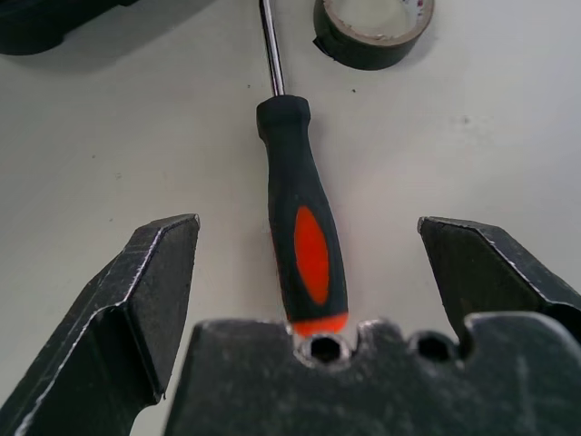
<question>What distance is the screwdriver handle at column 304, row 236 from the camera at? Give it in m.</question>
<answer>0.129</answer>
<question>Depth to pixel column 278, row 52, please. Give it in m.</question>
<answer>0.149</answer>
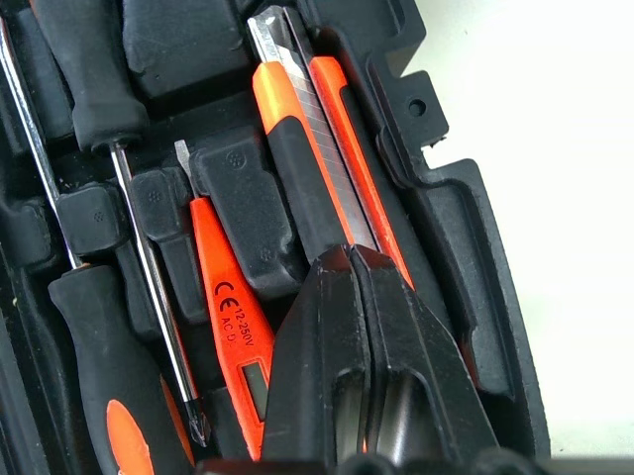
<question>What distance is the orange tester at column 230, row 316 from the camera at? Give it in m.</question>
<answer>0.109</answer>
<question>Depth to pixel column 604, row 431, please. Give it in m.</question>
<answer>0.123</answer>
